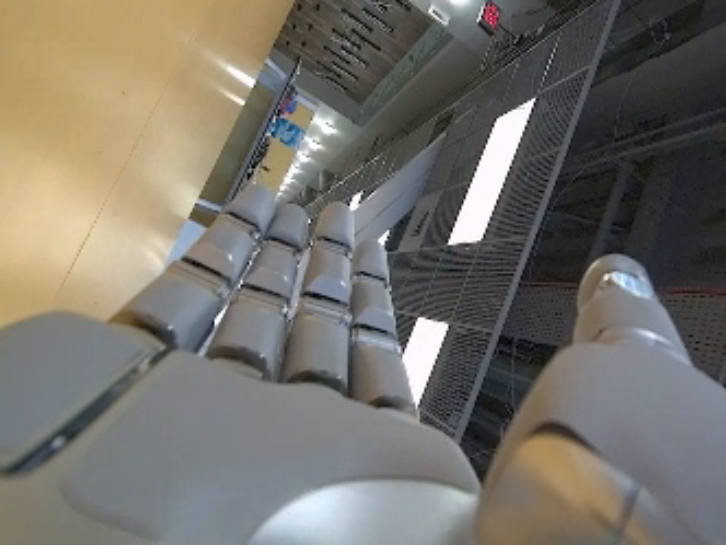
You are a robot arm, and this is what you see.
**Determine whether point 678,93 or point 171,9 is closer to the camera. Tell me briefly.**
The nearer one is point 171,9.

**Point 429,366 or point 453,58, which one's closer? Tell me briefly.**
The nearer one is point 429,366.

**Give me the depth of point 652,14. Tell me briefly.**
Depth: 3.62 meters.

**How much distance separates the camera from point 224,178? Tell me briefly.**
3.70 meters, roughly.

